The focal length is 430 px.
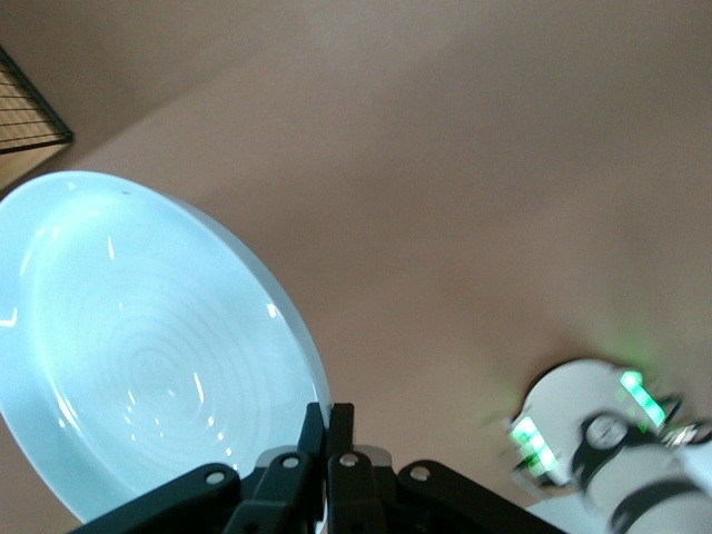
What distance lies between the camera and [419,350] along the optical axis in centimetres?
57.7

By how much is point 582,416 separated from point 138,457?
20.07 inches

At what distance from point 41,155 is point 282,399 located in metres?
0.44

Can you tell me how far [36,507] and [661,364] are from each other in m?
0.96

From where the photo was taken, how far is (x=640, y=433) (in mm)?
496

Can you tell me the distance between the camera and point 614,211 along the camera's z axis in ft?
1.68

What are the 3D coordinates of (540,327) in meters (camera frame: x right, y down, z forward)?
(0.242, 0.079, 0.573)

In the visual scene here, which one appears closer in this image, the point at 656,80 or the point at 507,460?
the point at 656,80

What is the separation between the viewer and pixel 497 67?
0.44 metres

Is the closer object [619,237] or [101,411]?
[101,411]

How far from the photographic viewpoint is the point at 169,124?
0.45 metres

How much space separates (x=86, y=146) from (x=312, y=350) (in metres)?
0.43

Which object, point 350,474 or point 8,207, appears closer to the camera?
point 350,474

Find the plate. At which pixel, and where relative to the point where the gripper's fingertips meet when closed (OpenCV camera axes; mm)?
(135, 356), offset (-90, -20, 29)

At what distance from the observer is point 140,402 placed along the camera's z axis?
0.659 ft

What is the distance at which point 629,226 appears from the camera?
20.47 inches

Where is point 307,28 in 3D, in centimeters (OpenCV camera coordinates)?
(-5.0, -23.5, 41.8)

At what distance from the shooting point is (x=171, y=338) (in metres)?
0.18
